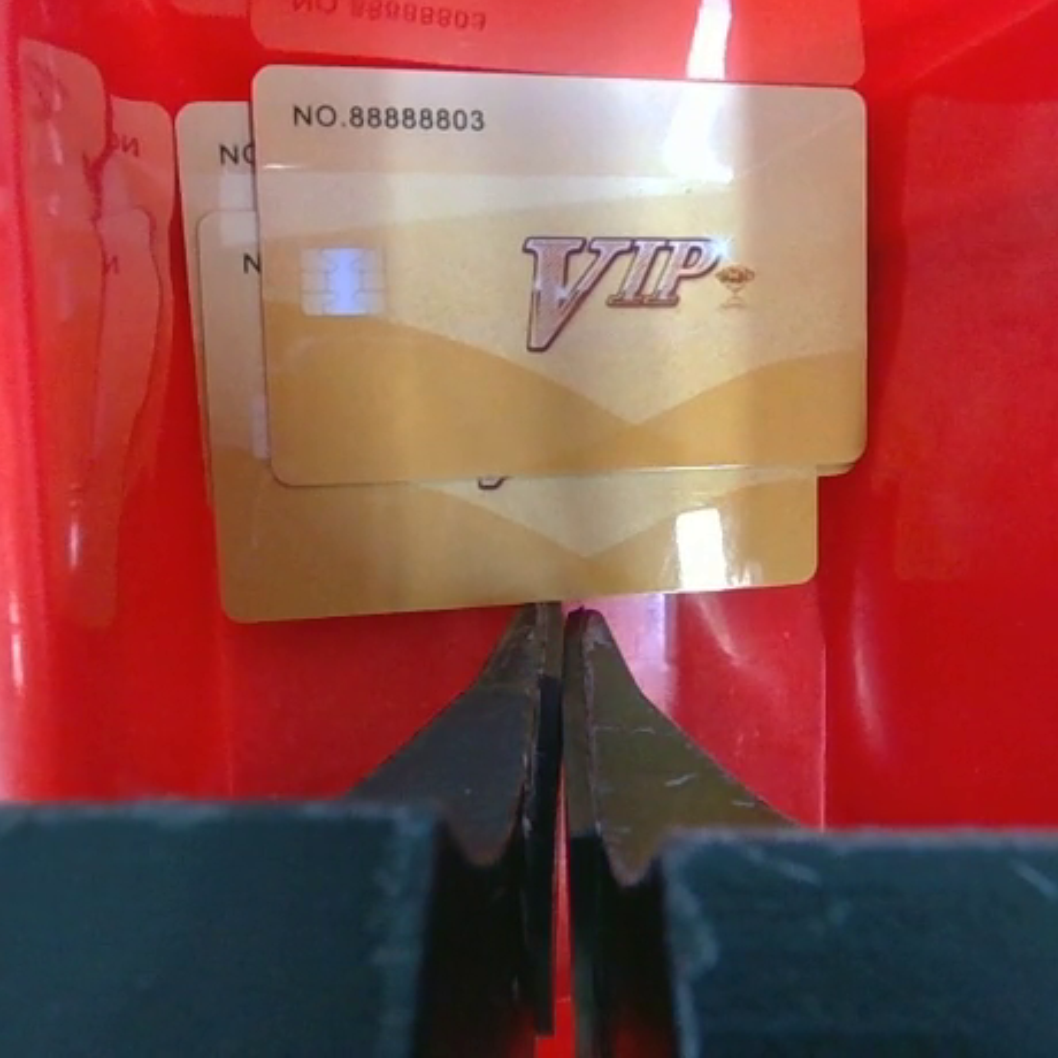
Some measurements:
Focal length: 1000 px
Q: Determine the physical width of the gold credit card at pixel 566,247. Report lengths in cm.
A: Best guess: 5.2cm.
Q: How long does the gold credit card at pixel 566,247 measure from end to end? Report lengths in cm.
A: I'd say 8.4cm.
